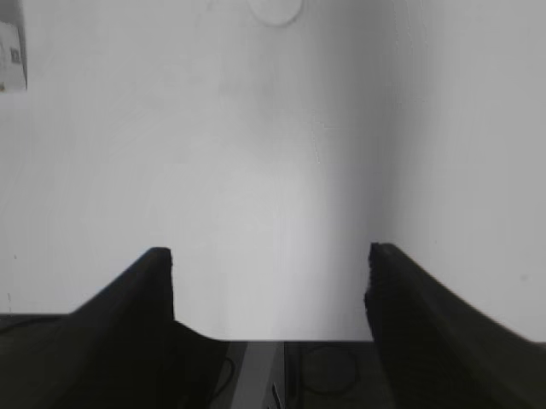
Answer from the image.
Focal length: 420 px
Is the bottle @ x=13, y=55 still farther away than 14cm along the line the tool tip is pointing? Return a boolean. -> True
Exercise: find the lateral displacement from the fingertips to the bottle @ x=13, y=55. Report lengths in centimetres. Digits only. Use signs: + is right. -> -19.7
